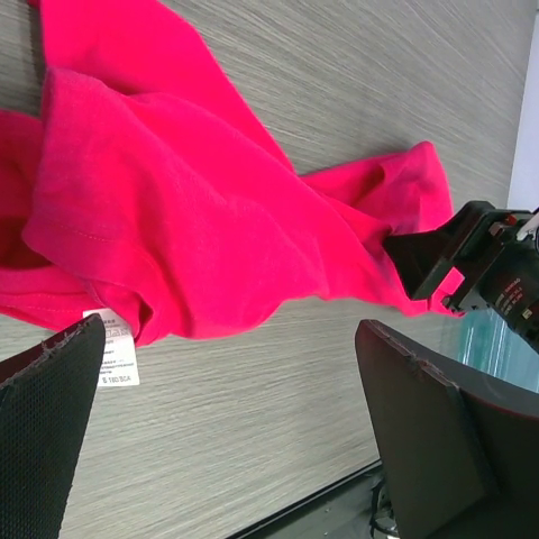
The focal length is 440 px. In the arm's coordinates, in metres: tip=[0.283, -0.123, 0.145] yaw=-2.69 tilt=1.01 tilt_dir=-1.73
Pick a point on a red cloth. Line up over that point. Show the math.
Red cloth: pixel (148, 202)
Spot straight below the gripper: (124, 298)
Error right in the picture ≈ 0.003 m
Error up in the picture ≈ 0.044 m
Picture right, in the arm's axes = (cos(yaw), sin(yaw)) = (cos(-2.69), sin(-2.69)) = (-0.900, -0.436)
Picture up, in the arm's axes = (-sin(yaw), cos(yaw)) = (0.436, -0.900)
Move = error right × picture right + error up × picture up = 0.003 × (-0.900, -0.436) + 0.044 × (0.436, -0.900) = (0.016, -0.041) m
New position = tip + move = (0.283, -0.123) + (0.016, -0.041) = (0.299, -0.164) m
Distance to move = √(0.016² + (-0.041)²) = 0.044 m
Already lined up (within 0.02 m)? 0.044 ≥ 0.02, so no
